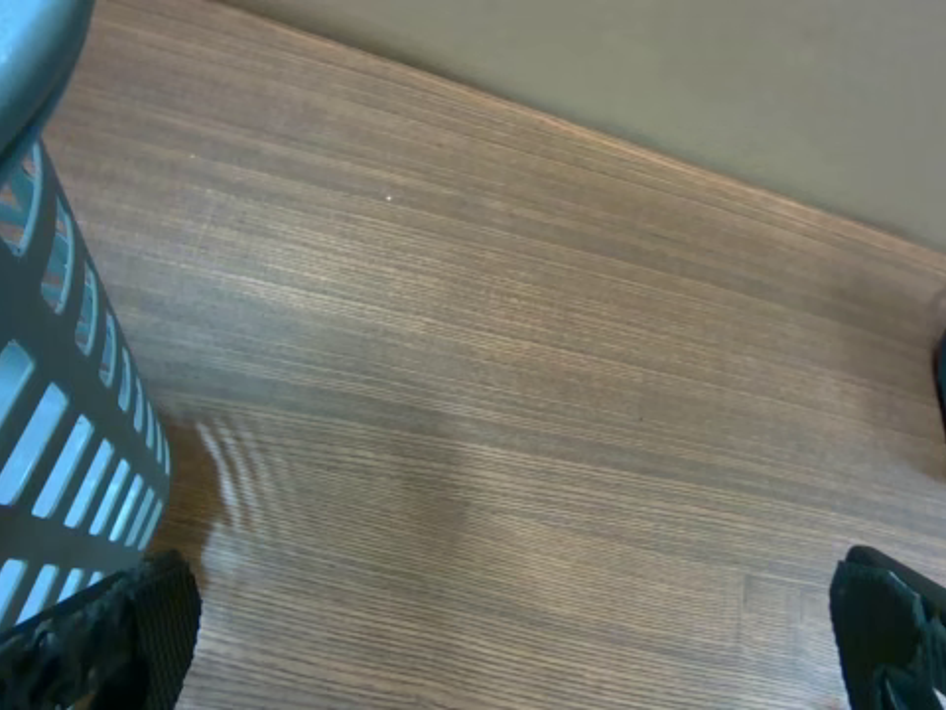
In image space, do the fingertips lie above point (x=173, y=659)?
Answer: yes
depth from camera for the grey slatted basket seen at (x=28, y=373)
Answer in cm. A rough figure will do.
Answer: 13 cm
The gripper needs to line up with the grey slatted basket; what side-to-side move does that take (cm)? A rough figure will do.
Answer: 10 cm left
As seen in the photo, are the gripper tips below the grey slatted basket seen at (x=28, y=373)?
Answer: yes
